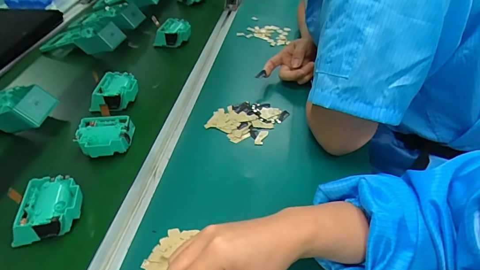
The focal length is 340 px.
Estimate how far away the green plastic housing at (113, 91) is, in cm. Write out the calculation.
Endpoints: (92, 92), (138, 92)
Real size: about 8.3 cm
Size in the image = 138 - 92 = 46 px
Distance = focal length * real size / size in the image = 340 * 8.3 / 46 = 61.3 cm
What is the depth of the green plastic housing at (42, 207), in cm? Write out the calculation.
Endpoints: (73, 178), (12, 247)
Real size: about 11.5 cm
Size in the image = sqrt((73 - 12)^2 + (247 - 178)^2) = 92 px
Distance = focal length * real size / size in the image = 340 * 11.5 / 92 = 42.5 cm
